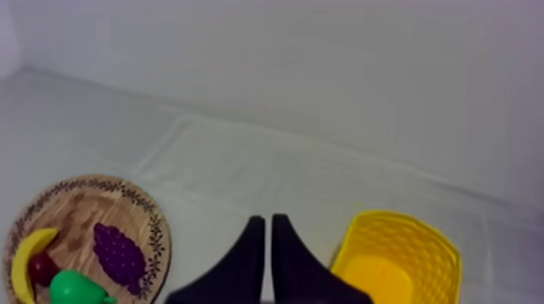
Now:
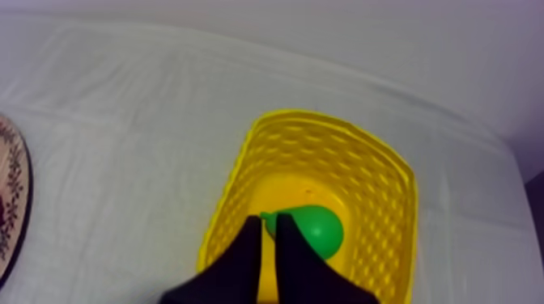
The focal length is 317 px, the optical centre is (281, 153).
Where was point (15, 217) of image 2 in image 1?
[158, 270]
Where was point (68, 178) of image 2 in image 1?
[202, 246]
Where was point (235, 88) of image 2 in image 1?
[331, 188]
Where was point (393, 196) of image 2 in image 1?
[445, 271]
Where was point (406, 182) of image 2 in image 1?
[454, 260]
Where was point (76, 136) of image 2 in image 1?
[207, 215]
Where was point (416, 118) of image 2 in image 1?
[469, 209]
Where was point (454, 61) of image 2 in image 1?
[501, 159]
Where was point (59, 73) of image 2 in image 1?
[187, 162]
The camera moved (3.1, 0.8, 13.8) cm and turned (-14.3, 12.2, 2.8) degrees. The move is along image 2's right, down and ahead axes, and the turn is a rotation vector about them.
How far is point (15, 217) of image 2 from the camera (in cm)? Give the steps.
Match in image 1: (158, 270)
Lens distortion: too large to triangulate
Estimated depth ~ 23.9 cm
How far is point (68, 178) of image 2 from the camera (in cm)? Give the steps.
Match in image 1: (202, 246)
Lens distortion: too large to triangulate
Estimated depth ~ 29.3 cm
